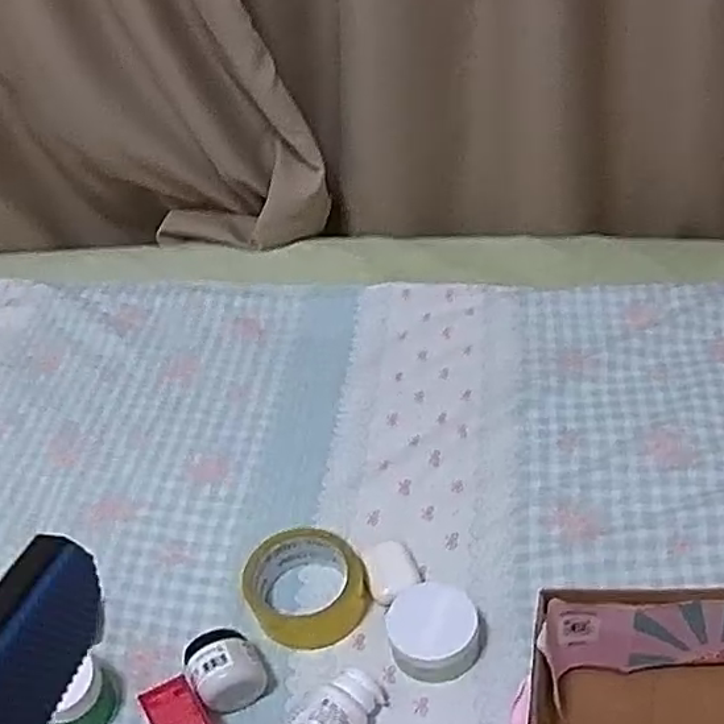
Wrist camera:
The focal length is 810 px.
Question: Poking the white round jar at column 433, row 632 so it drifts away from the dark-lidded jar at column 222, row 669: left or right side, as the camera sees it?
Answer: left

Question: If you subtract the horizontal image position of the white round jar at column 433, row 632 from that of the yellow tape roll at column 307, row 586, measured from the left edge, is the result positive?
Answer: no

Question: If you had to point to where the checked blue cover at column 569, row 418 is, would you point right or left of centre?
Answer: right

